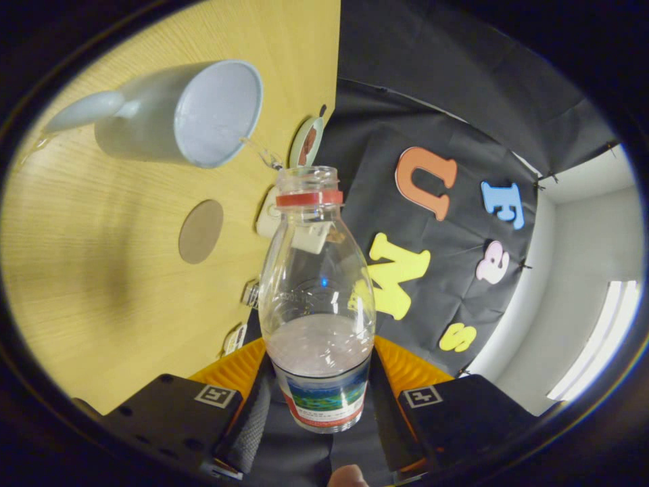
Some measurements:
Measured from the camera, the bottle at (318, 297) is 9.0 centimeters away.
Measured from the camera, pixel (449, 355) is 99.0 centimeters away.
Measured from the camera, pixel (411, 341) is 93.9 centimeters away.
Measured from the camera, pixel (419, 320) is 93.5 centimeters away.
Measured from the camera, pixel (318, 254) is 9.2 centimeters away.
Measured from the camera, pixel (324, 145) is 82.9 centimeters away.
